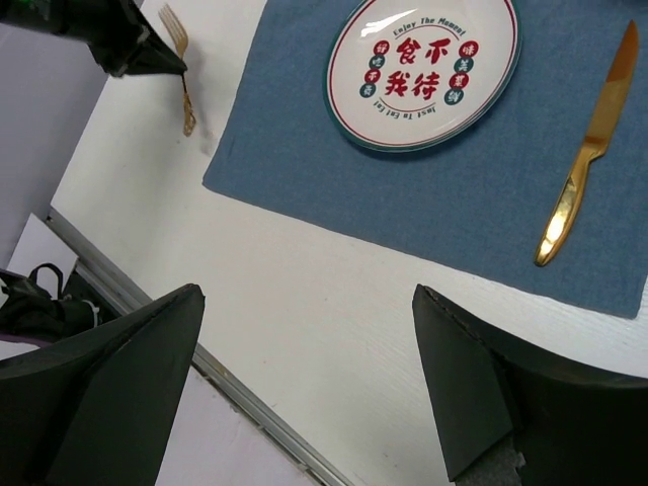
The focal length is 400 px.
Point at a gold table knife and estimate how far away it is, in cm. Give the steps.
Pixel: (592, 147)
Edges: (582, 142), (605, 151)
Size in the image = √((605 − 582)² + (151 − 142)²) = 25 px
Physical size ≈ 1.9 cm
Distance from the camera = focal length × physical size ÷ size in the image = 400 × 1.9 ÷ 25 = 30.4 cm
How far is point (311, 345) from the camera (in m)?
0.419
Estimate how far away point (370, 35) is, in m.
0.440
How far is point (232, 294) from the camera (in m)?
0.480
